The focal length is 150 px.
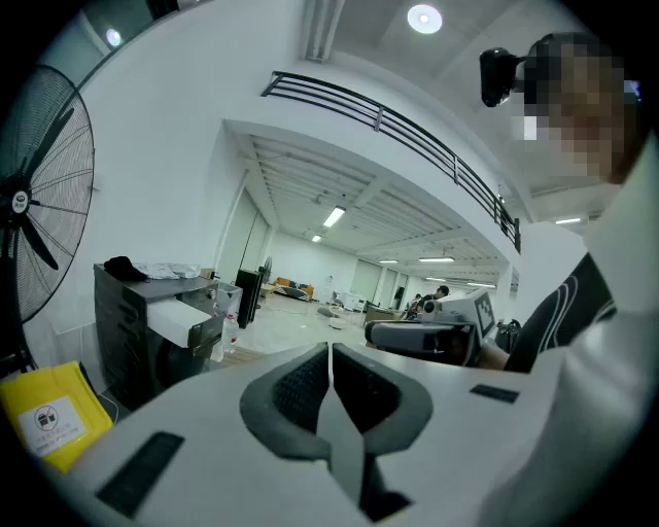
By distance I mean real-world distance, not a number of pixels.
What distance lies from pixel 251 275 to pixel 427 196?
9.730 ft

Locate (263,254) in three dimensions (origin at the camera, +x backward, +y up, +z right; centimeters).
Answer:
(-526.6, 40.6, -230.5)

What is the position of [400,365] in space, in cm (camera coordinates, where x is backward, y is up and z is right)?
(-6.8, -5.2, 3.7)

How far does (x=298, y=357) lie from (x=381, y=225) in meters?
3.848

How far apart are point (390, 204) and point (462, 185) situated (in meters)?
1.312

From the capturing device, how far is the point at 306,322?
3.848 metres

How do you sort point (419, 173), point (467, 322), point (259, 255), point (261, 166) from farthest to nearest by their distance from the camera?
point (259, 255) > point (261, 166) > point (419, 173) > point (467, 322)

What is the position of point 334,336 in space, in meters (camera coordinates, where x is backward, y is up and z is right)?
(-3.497, -1.663, 0.145)

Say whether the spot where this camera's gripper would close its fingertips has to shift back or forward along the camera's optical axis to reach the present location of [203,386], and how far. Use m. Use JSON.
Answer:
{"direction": "back", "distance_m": 0.064}

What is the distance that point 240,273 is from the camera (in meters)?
2.522

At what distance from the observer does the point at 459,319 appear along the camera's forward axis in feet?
0.519

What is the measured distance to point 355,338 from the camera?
3.653 metres

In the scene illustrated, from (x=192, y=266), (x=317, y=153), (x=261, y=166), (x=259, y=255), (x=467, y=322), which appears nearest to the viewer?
(x=467, y=322)

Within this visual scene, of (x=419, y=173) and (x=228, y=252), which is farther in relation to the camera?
(x=228, y=252)

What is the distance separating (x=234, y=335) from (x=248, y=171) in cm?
257.9

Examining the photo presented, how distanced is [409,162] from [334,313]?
15.037 feet

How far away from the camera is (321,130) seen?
1.327 metres

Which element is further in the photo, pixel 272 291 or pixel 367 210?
pixel 272 291

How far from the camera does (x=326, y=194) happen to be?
9.385 feet

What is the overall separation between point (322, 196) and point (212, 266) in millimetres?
2370

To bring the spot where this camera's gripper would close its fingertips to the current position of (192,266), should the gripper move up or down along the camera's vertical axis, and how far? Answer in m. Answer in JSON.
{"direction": "up", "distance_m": 0.054}

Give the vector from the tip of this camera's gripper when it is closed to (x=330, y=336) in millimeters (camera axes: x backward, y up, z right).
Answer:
(-3333, -1584, 38)

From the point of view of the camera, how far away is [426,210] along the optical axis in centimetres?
238.2

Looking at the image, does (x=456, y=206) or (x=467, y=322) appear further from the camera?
(x=456, y=206)

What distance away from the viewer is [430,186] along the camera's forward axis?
5.451 feet

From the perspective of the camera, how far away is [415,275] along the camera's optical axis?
5.693m

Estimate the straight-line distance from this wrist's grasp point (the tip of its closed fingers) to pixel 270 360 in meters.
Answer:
0.052
